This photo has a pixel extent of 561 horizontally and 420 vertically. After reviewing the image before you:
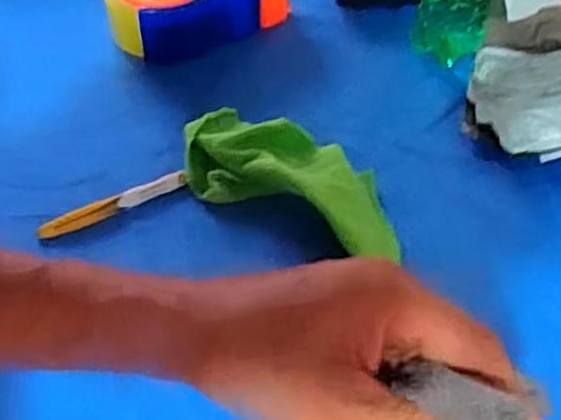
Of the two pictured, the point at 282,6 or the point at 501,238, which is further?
the point at 282,6

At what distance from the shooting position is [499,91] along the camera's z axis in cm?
55.2

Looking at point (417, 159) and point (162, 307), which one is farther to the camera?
point (417, 159)

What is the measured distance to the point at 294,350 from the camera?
0.804ft

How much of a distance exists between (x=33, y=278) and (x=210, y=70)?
1.072 ft

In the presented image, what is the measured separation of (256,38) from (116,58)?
129 mm

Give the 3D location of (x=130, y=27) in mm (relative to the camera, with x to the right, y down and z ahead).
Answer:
(-129, -157, 551)

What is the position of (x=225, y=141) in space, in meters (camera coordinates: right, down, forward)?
(-0.041, -0.051, 0.488)

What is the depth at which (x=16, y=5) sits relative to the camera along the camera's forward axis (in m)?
0.619

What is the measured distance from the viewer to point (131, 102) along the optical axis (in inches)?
21.56

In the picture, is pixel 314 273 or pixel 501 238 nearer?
pixel 314 273

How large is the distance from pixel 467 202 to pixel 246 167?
171 mm

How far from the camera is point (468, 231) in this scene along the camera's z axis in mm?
512

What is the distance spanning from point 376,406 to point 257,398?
4.2 centimetres

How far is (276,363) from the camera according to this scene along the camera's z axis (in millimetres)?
245

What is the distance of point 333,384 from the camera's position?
0.802 feet

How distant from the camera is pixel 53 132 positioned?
0.528m

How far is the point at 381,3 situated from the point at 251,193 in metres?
0.261

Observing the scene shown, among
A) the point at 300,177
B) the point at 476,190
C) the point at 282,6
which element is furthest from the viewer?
the point at 282,6

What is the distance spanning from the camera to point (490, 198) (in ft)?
1.714

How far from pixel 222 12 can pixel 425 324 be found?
1.304 feet

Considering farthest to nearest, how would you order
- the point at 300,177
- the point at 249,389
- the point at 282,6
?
the point at 282,6, the point at 300,177, the point at 249,389

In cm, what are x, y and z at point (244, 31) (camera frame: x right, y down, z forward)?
(-3.4, -16.3, 60.1)
